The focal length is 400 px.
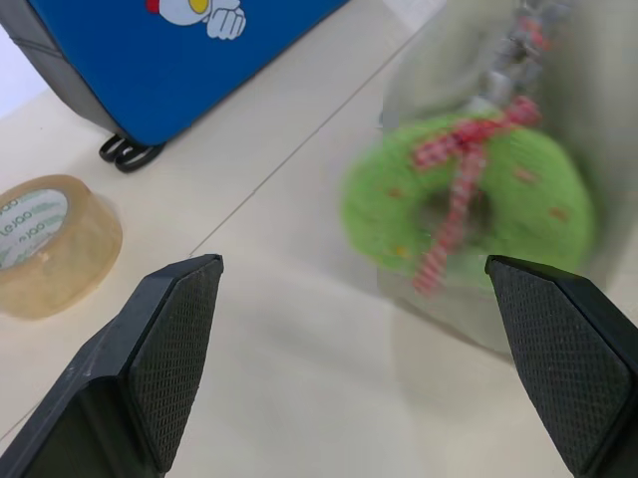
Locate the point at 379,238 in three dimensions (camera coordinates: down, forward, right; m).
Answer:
(-0.001, 0.146, 0.022)

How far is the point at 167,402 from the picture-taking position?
0.224 ft

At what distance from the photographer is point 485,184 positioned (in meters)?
0.124

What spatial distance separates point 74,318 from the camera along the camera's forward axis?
0.279 metres

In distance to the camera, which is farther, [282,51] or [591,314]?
[282,51]

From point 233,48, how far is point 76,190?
7.45 inches

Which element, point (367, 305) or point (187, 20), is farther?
point (187, 20)

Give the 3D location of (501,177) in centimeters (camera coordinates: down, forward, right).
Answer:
(-1.9, 12.0, 5.6)

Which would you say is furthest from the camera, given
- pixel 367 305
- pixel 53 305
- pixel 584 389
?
pixel 53 305

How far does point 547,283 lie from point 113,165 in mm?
392

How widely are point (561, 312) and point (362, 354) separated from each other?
0.480ft

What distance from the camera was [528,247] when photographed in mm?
124

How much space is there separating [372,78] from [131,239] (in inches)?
10.17

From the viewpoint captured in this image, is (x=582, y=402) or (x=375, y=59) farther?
(x=375, y=59)

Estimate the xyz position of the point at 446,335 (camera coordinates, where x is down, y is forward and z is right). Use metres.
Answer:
(0.050, 0.205, 0.067)

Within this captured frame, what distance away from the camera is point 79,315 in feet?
0.917

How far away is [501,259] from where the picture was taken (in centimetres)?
10.0

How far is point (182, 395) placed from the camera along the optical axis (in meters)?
0.074

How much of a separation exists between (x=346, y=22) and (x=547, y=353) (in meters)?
0.449

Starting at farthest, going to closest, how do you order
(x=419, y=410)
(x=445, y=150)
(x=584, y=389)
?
(x=419, y=410) > (x=445, y=150) > (x=584, y=389)

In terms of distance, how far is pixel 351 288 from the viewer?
0.237 metres

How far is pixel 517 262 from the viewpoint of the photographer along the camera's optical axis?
3.77 inches

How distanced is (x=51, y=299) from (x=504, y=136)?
0.988 ft
